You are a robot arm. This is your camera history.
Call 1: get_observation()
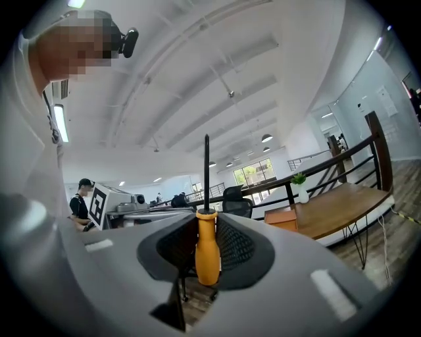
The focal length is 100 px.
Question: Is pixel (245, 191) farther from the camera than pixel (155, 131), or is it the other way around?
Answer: pixel (155, 131)

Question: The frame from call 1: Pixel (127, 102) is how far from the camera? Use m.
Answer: 1.72

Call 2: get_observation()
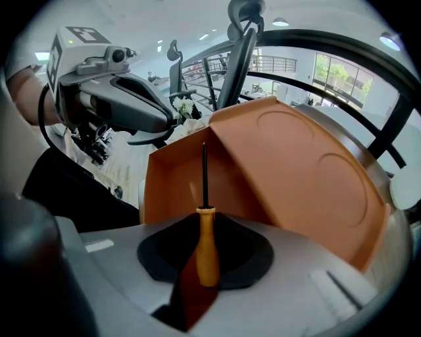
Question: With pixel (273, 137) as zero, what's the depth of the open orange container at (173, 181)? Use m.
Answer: 0.07

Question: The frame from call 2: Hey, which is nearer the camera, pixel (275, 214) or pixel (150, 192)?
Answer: pixel (275, 214)

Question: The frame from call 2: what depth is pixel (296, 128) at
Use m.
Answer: 0.11

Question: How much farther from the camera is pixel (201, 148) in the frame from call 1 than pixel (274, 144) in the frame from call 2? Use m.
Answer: 6.28

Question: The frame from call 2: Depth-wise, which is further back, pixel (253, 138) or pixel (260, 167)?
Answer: pixel (253, 138)

